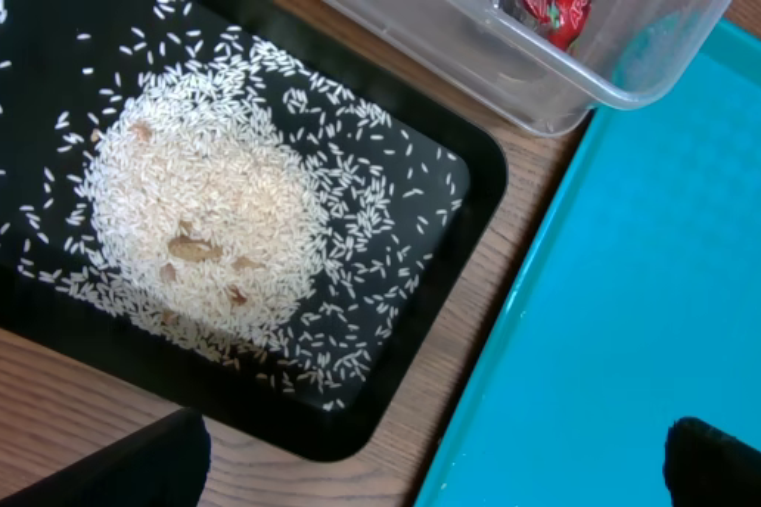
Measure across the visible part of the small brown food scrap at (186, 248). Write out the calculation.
Actual span ≈ 2.6 cm
Edges: (168, 244), (219, 256)
Apparent span = √((219 − 168)² + (256 − 244)²) = 52 px
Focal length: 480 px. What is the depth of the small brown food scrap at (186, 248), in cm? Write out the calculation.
Distance from the camera = focal length × actual span ÷ apparent span = 480 × 2.6 ÷ 52 = 24.0 cm
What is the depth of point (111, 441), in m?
0.263
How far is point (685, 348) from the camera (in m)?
0.303
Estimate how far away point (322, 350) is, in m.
0.270
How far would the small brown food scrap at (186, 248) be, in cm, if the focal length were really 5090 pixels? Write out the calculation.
Distance from the camera = focal length × actual span ÷ apparent span = 5090 × 2.6 ÷ 52 = 254.5 cm
